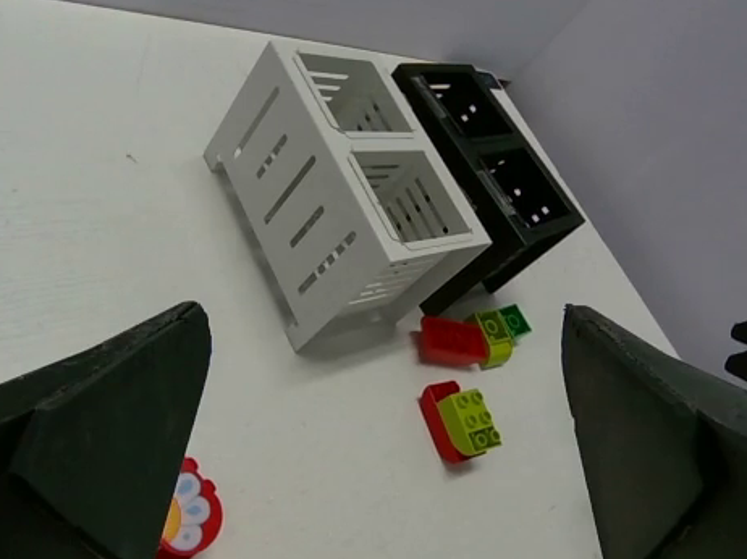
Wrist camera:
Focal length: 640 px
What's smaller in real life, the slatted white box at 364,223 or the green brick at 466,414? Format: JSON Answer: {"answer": "green brick"}
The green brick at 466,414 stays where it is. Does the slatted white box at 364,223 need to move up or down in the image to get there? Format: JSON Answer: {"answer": "down"}
